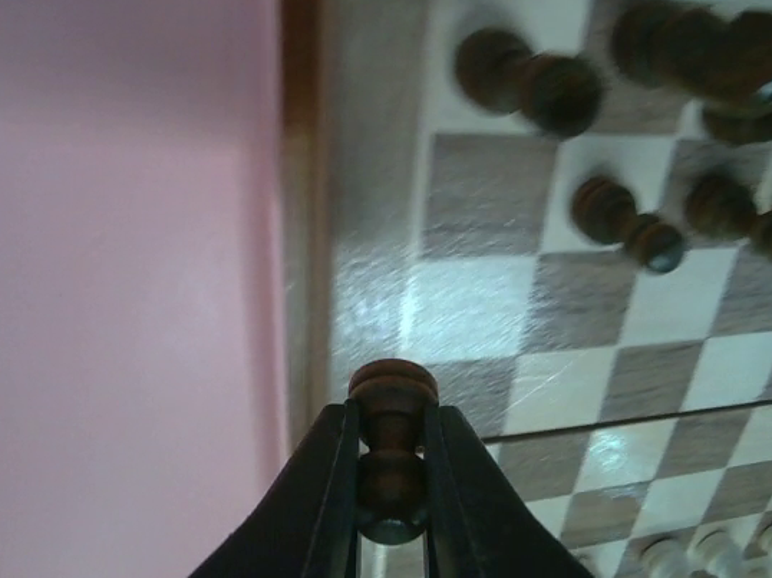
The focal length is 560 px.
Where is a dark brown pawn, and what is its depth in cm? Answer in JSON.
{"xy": [606, 215], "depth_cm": 12.5}
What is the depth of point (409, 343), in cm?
13.8
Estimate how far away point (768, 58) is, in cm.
8.7
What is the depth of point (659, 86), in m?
0.111
